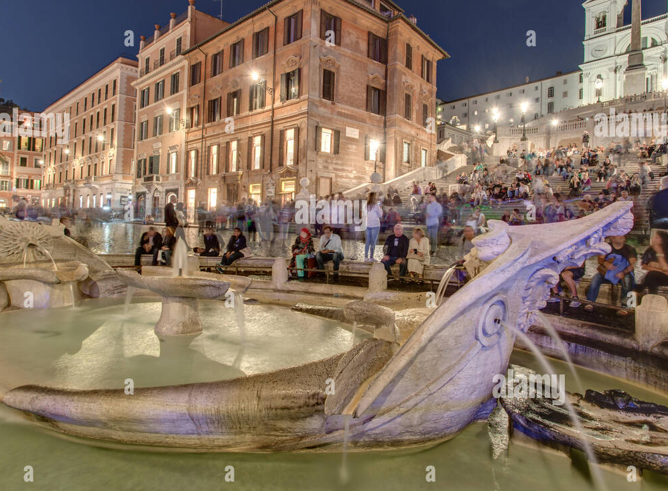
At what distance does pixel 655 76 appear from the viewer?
59.4 m

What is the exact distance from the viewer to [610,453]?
261 centimetres

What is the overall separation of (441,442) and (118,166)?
47.8 m

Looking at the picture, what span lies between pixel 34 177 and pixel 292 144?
2244 inches

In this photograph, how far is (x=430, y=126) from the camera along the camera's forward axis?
3447 centimetres

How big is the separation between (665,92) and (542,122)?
11.9 meters

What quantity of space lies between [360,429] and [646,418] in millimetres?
2068

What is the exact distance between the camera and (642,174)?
1836 cm

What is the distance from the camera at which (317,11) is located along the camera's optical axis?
26.6 m

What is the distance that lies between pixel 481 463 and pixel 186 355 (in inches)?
113

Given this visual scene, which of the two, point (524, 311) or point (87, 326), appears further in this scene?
point (87, 326)

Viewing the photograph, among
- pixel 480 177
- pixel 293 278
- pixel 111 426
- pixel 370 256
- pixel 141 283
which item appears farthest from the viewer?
pixel 480 177

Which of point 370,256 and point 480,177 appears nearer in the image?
point 370,256

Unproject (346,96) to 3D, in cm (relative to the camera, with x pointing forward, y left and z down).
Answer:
(2853, -86, -1019)

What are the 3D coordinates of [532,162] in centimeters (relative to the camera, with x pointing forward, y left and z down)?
(2865, -1356, -567)

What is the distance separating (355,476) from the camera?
2.65 metres

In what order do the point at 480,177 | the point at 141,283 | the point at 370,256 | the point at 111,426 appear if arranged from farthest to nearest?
the point at 480,177
the point at 370,256
the point at 141,283
the point at 111,426

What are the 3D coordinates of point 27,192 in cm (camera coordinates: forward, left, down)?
(6339, 4660, -807)

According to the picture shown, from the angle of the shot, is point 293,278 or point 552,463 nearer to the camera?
point 552,463

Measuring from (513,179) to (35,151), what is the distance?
70.6 m

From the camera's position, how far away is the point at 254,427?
8.62 feet

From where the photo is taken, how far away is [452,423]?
2900 mm

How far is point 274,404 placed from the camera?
8.35ft
